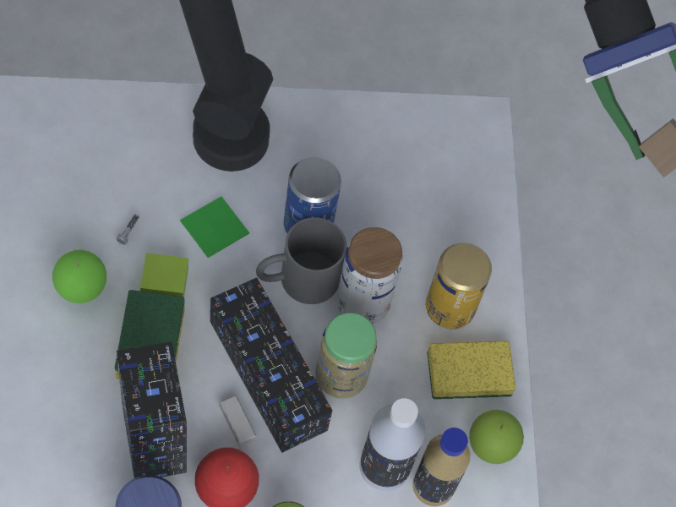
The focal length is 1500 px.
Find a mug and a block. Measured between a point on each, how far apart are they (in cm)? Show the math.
Mug: at (312, 253), depth ≈ 195.5 cm
Block: at (165, 275), depth ≈ 189.2 cm
Offset in the image plane ≈ 18.7 cm
Depth offset = 195.5 − 189.2 = 6.3 cm
Total distance = √(offset in the image plane² + depth offset²) = √(18.7² + 6.3²) = 19.7 cm
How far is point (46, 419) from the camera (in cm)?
182.3
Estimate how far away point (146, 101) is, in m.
2.04
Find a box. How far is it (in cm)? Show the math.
Position in the image: (153, 410)
Edges: (123, 416), (183, 406)
Size in the image = √((183 − 123)² + (416 − 406)²) = 61 px
Actual size ≈ 6.6 cm
Depth = focal length × actual size ÷ size in the image = 1500 × 6.6 ÷ 61 = 162.3 cm
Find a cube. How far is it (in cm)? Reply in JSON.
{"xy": [662, 148], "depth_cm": 169.0}
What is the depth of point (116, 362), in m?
1.83
